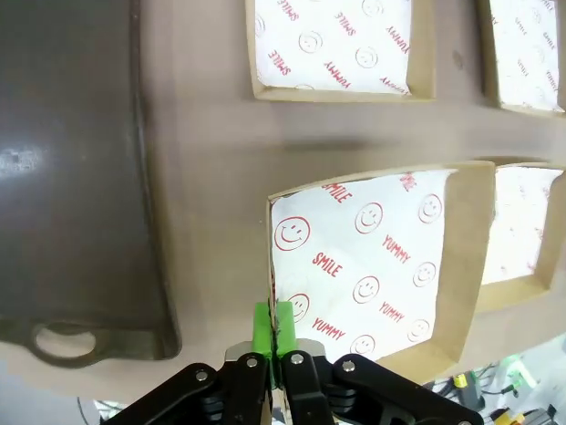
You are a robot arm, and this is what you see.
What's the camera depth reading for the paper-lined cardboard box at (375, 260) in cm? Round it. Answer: I'd estimate 17 centimeters.
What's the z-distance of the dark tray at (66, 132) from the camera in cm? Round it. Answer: It's 23 centimeters away.
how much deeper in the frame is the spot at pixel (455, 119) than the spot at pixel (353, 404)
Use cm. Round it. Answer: 16 centimeters more distance.
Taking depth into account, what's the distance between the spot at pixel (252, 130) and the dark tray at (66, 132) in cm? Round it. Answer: Roughly 16 centimeters in a straight line.
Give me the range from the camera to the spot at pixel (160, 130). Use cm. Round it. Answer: Approximately 24 centimeters.
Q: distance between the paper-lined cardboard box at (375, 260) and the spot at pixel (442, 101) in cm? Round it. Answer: 16 centimeters
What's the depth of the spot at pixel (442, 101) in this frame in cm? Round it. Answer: Roughly 24 centimeters from the viewpoint.
